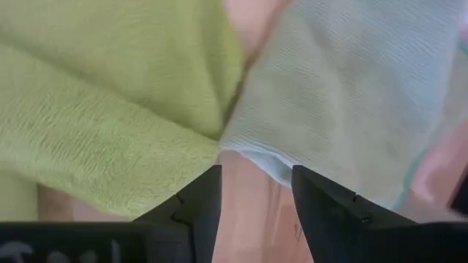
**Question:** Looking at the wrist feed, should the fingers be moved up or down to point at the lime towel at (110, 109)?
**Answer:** Up.

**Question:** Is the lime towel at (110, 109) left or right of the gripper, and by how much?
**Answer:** Left: 90 millimetres.

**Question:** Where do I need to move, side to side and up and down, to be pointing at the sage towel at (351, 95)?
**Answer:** Right: 88 millimetres; up: 15 millimetres.

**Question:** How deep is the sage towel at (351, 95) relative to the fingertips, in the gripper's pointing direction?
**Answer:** ~104 millimetres.

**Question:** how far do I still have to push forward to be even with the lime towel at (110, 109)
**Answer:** ~50 millimetres.

